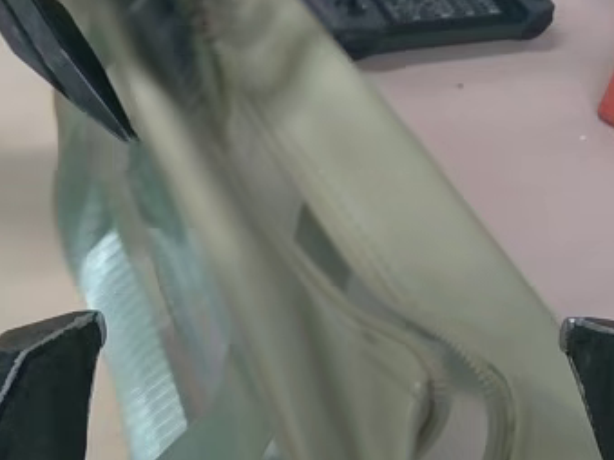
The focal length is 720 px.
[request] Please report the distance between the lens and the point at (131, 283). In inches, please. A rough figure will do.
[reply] Estimated at 9 inches.
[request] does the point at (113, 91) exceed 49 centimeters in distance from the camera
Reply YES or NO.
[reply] NO
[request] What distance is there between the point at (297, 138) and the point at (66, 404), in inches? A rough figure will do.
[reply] About 5 inches.
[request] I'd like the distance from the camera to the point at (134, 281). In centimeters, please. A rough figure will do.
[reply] 23 centimeters.
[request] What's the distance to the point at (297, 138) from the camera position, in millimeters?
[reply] Estimated at 194 millimeters.
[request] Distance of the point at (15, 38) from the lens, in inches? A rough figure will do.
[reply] 8 inches from the camera.
